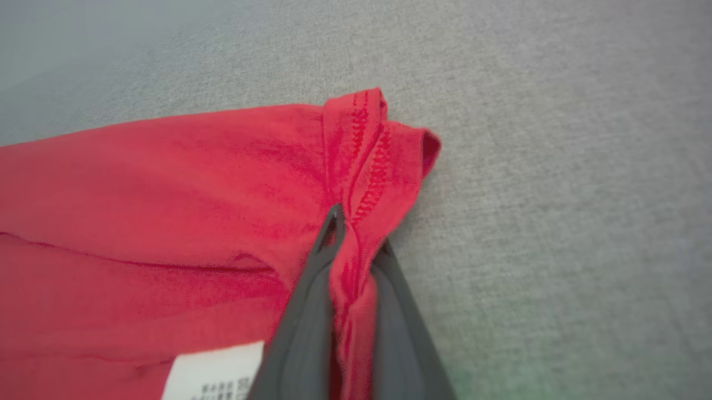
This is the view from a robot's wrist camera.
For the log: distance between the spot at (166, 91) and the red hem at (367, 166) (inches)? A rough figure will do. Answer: 6
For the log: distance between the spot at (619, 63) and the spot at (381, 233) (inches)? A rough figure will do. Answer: 5
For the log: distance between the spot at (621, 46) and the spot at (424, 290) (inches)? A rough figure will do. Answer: 5
